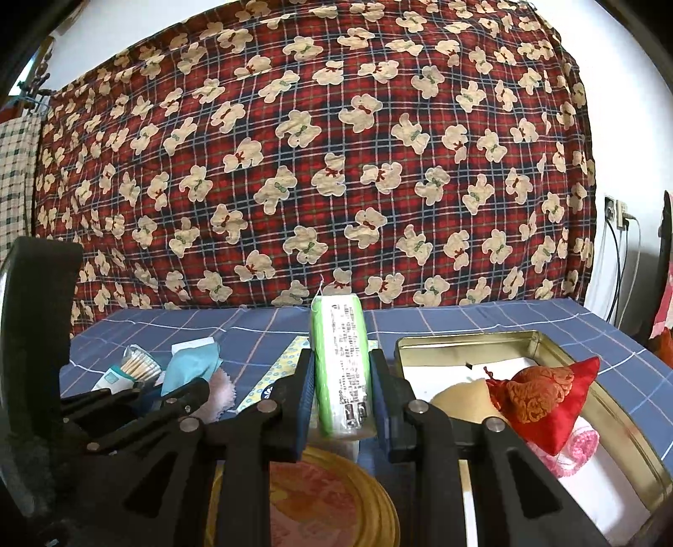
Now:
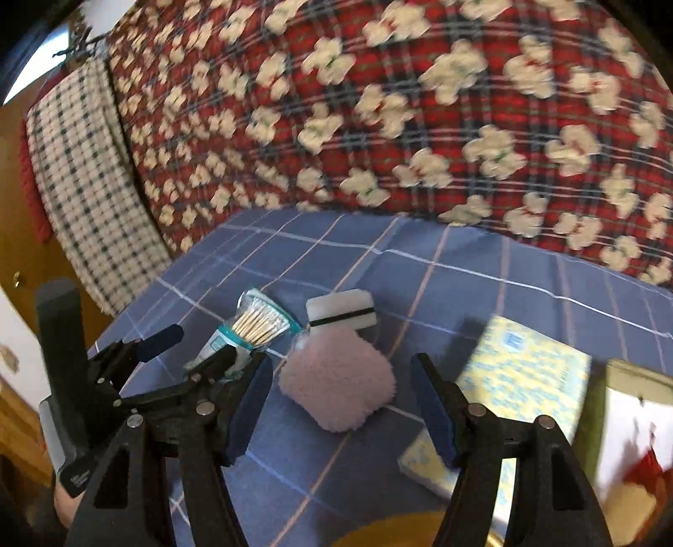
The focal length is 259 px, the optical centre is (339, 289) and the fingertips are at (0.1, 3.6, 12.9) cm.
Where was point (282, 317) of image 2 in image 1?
[155, 363]
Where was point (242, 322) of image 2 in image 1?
[127, 364]
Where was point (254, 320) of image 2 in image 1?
[136, 364]
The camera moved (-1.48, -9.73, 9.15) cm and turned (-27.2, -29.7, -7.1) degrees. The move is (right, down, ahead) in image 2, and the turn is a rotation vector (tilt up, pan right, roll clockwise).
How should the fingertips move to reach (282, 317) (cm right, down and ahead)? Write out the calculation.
Match in image 1: (155, 363)
Lens distortion: too large to triangulate
Depth ≈ 23.6 cm
Right of the camera = (x − centre x) × depth ÷ focal length = (282 − 339) × 23.6 ÷ 259 = -5.2 cm
Down from the camera = (y − centre y) × depth ÷ focal length = (317 − 289) × 23.6 ÷ 259 = 2.6 cm
From the fingertips = (right, down, depth) − fingertips = (-5.2, 2.6, 23.6) − (0.1, 3.6, 12.9) = (-5.3, -1.0, 10.7) cm
Between the fingers? no
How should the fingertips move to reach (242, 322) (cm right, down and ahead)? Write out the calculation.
Match in image 1: (127, 364)
Lens distortion: too large to triangulate
Depth ≈ 22.6 cm
Right of the camera ≈ -9.0 cm
Down from the camera ≈ 3.0 cm
From the fingertips = (right, down, depth) − fingertips = (-9.0, 3.0, 22.6) − (0.1, 3.6, 12.9) = (-9.1, -0.6, 9.7) cm
Between the fingers? no
